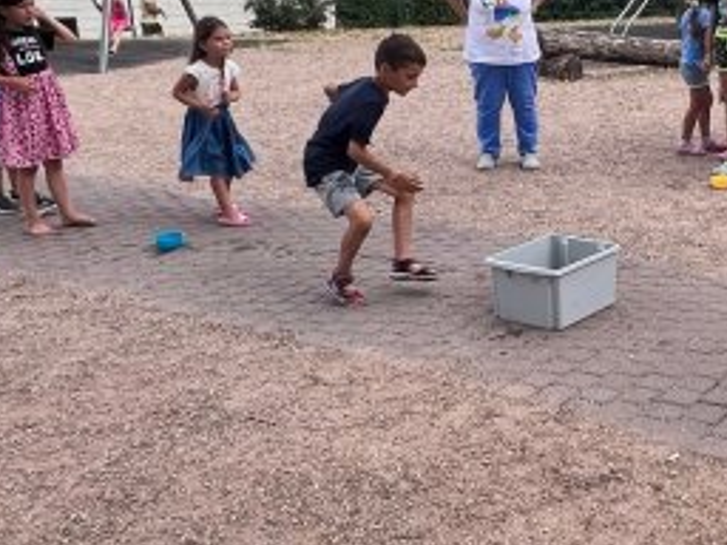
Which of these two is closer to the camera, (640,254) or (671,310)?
(671,310)

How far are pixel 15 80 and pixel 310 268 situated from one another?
208 cm

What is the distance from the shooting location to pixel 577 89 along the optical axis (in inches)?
509

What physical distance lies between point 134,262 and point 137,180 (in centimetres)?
255

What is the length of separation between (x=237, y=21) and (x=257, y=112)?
12.0m

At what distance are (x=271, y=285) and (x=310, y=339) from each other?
0.98 meters

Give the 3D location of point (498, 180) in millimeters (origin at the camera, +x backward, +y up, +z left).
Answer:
(-8358, 685, -1024)

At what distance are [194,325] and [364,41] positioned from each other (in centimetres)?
1604

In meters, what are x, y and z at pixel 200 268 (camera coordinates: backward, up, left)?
(-6.67, 0.03, 0.83)

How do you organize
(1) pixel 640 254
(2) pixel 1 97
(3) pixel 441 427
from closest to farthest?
(3) pixel 441 427, (1) pixel 640 254, (2) pixel 1 97

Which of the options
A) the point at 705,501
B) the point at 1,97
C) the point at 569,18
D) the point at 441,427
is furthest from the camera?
the point at 569,18

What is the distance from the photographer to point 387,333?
206 inches

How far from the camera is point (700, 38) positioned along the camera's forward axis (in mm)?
8737

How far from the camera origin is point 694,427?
152 inches

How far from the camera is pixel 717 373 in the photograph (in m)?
4.31

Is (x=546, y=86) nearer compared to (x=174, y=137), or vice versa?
(x=174, y=137)

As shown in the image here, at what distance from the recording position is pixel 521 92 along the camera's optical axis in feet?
27.7

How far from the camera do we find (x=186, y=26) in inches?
952

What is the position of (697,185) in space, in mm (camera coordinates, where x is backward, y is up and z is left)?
(-7669, 610, -2353)

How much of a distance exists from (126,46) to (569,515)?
18.5m

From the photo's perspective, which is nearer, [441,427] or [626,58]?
[441,427]

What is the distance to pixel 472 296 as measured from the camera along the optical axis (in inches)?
222

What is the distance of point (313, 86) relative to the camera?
14944 millimetres
